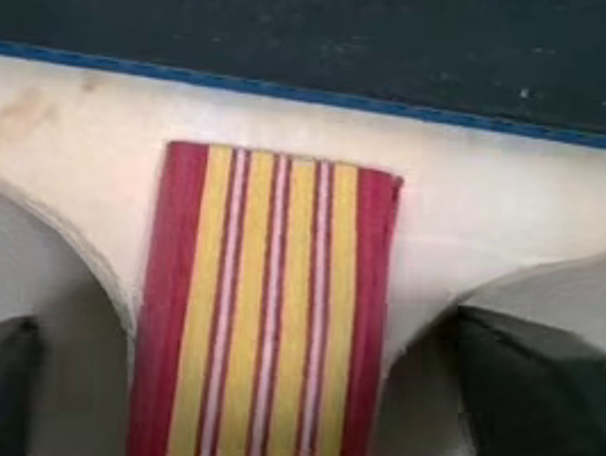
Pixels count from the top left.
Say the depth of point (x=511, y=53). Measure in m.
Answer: Roughly 0.104 meters
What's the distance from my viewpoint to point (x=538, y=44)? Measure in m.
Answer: Roughly 0.104 meters
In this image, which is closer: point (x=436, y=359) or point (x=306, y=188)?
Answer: Point (x=306, y=188)
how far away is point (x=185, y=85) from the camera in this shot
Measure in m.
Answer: Roughly 0.098 meters
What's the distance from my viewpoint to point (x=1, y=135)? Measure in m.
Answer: Roughly 0.094 meters
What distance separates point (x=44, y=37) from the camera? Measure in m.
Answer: Roughly 0.095 meters
